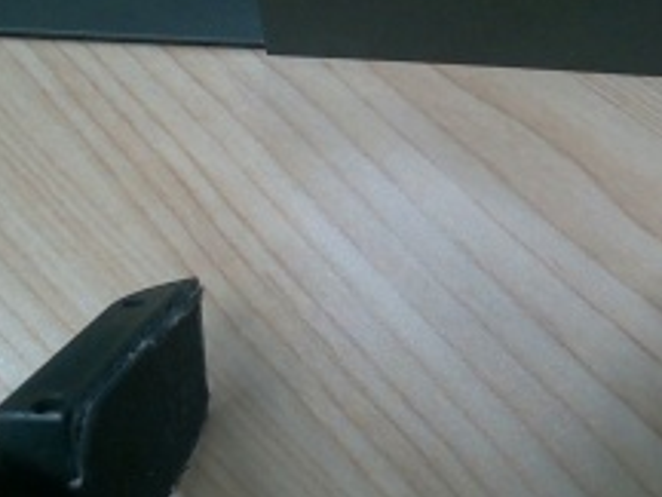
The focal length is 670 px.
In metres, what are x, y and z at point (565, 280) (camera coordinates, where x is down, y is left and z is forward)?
(0.005, -0.040, 0.111)

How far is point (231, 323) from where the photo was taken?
0.367 ft

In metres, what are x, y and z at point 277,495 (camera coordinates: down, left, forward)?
(0.036, 0.008, 0.096)

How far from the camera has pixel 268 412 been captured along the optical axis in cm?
10.3

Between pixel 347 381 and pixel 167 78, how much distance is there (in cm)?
7.6

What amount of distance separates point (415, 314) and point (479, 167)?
0.033m

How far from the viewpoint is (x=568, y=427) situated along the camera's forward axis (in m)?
0.098

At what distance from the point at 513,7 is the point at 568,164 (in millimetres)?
31

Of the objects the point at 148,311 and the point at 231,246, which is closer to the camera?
the point at 148,311

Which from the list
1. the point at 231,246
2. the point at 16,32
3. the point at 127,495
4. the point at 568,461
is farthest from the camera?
the point at 16,32

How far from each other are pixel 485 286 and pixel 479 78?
0.159 ft

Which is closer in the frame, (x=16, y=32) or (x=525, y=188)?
(x=525, y=188)

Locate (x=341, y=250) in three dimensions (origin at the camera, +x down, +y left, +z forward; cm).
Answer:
(0.0, -0.2, 11.8)

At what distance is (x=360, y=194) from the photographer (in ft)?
0.405

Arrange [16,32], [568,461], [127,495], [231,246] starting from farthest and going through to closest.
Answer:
[16,32]
[231,246]
[568,461]
[127,495]

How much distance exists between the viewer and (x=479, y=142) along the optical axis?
128 millimetres

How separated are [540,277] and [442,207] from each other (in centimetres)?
2.2

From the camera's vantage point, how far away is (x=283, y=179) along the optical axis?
0.415 feet

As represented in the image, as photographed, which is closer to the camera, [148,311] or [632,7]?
[148,311]

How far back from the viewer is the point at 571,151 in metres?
0.125

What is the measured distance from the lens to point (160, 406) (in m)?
0.079

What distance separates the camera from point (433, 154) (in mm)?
127
